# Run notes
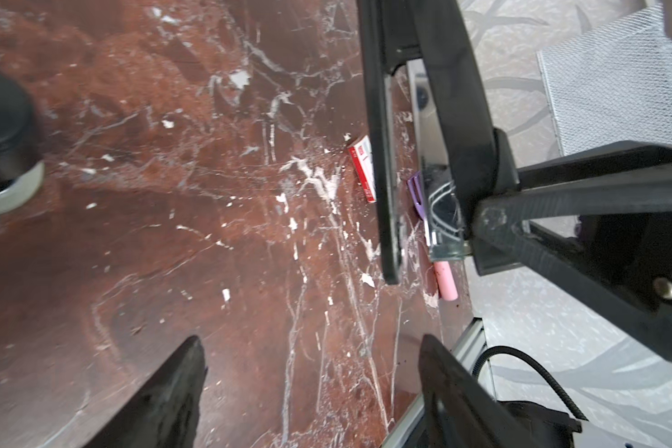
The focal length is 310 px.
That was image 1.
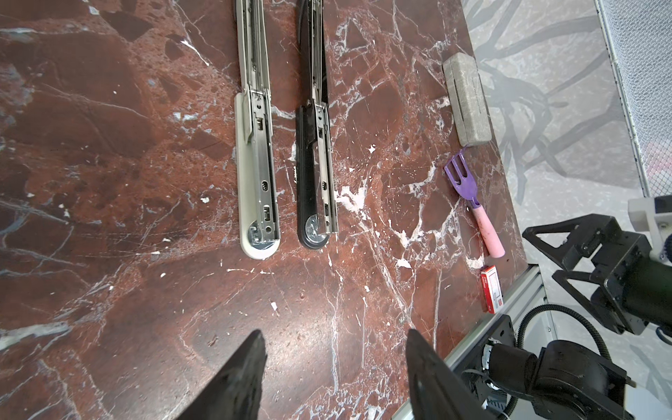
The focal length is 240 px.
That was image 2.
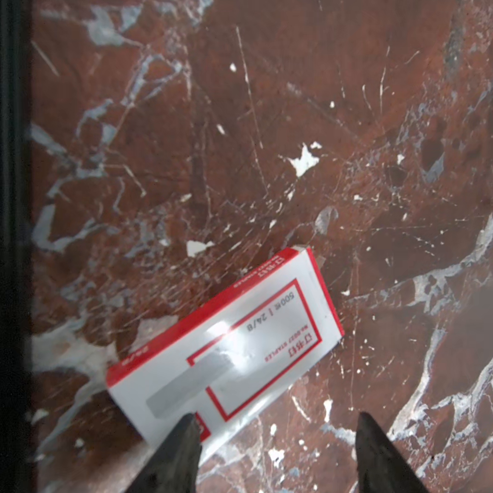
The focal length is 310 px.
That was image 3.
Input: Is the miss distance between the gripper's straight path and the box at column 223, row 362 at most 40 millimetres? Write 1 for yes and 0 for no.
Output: 1
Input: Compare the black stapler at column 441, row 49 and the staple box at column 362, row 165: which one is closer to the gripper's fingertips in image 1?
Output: The black stapler.
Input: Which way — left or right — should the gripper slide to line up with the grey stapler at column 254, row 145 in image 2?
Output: Left.
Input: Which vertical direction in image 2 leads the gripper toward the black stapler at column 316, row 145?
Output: Up.
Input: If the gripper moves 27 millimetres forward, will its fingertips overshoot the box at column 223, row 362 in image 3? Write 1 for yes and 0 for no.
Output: 1
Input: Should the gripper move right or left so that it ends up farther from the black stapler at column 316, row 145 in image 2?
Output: Right.
